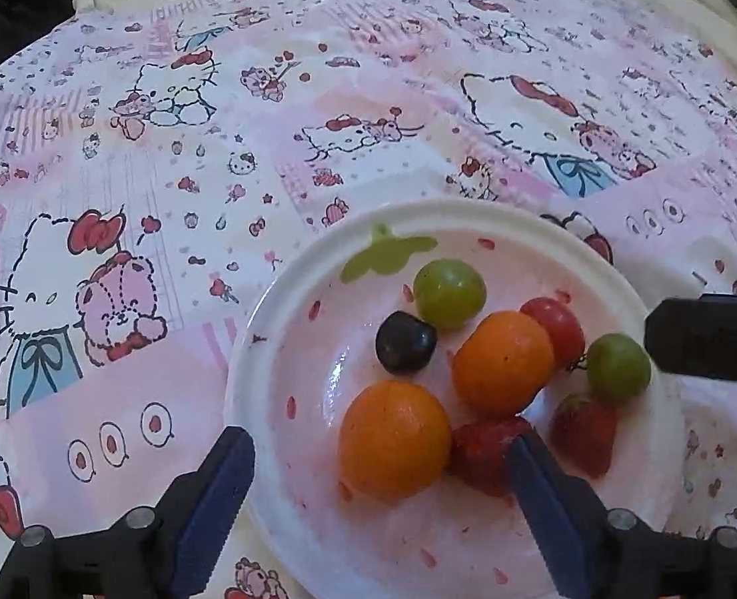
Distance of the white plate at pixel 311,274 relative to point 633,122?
about 0.290m
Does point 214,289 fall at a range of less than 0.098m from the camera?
no
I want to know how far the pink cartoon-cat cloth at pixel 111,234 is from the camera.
about 0.191m
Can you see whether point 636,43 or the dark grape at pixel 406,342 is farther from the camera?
point 636,43
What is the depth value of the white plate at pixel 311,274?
about 0.180m
